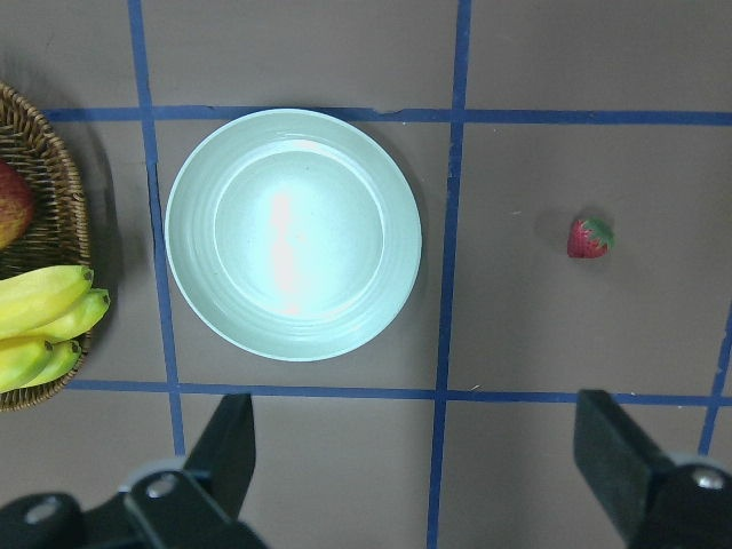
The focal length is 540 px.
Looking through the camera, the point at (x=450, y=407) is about 47 cm away.
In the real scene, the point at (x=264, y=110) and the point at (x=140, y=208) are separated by 13 cm, point to point.
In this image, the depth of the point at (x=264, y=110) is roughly 41 cm.
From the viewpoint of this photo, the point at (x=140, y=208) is 43 cm away.
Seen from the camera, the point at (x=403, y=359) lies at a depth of 46 cm.
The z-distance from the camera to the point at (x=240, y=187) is 42 cm.
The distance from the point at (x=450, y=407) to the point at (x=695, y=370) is 21 cm.
